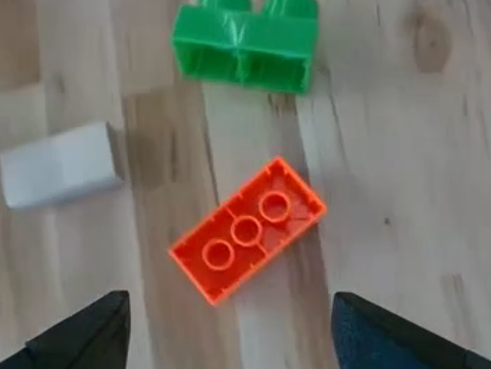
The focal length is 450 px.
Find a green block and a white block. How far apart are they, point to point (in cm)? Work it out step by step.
Green block: at (242, 46), depth ≈ 19.5 cm
White block: at (57, 169), depth ≈ 22.5 cm
Offset across the image ≈ 10.2 cm
Depth offset = 22.5 − 19.5 = 3.0 cm
Distance = √(offset across the image² + depth offset²) = √(10.2² + 3.0²) = 10.6 cm
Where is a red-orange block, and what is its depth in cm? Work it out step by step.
Pixel: (273, 209)
Edges: (191, 279), (303, 183)
Size in pixels = √((303 − 191)² + (279 − 183)²) = 148 px
True size ≈ 6.4 cm
Depth = focal length × true size / size in pixels = 450 × 6.4 / 148 = 19.5 cm
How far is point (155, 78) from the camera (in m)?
0.23
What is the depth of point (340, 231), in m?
0.21
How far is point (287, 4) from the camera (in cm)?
19.9
